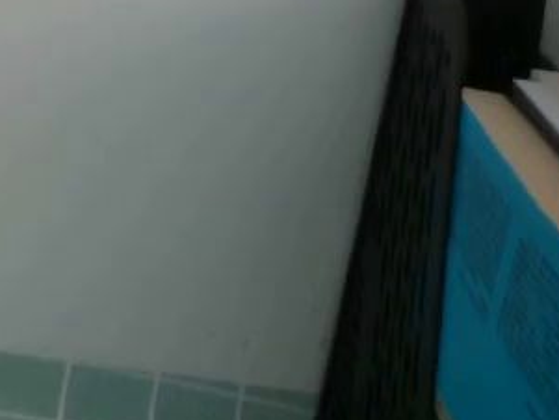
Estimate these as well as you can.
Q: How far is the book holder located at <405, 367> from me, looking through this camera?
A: 19.3in
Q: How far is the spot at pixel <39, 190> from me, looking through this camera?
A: 22.3in
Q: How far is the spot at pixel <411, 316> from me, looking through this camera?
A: 19.2in
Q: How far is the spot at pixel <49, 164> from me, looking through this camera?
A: 22.0in
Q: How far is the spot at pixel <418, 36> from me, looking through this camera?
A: 19.8in
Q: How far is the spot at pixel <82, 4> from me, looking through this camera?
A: 20.6in
